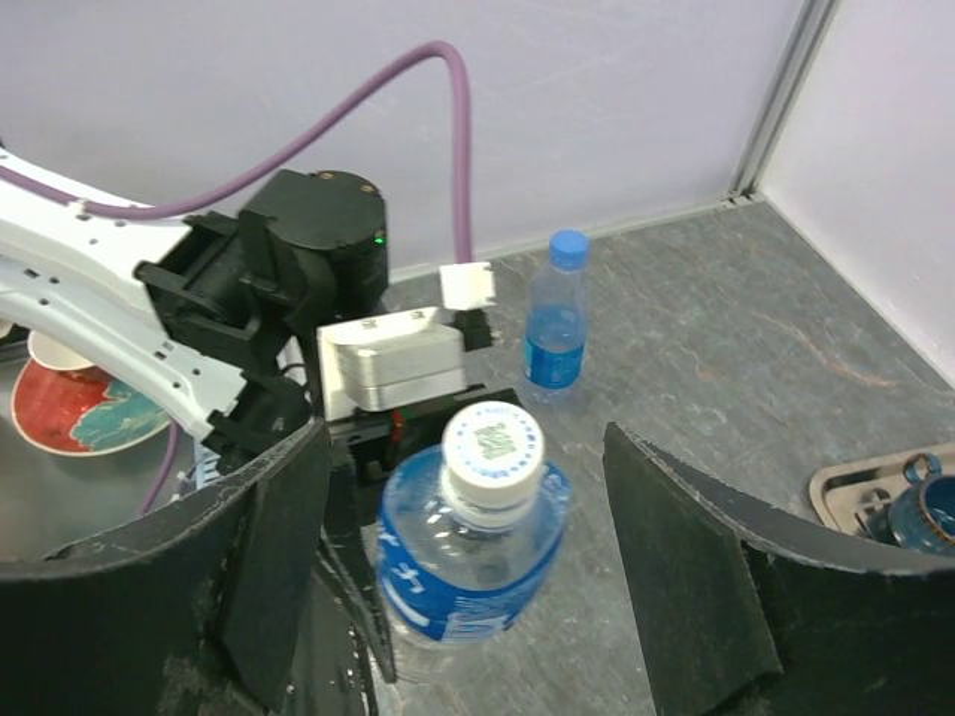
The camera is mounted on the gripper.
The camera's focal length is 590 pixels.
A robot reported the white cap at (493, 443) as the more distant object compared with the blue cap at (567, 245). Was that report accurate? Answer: No.
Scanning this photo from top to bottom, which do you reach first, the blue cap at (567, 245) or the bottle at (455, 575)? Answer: The blue cap.
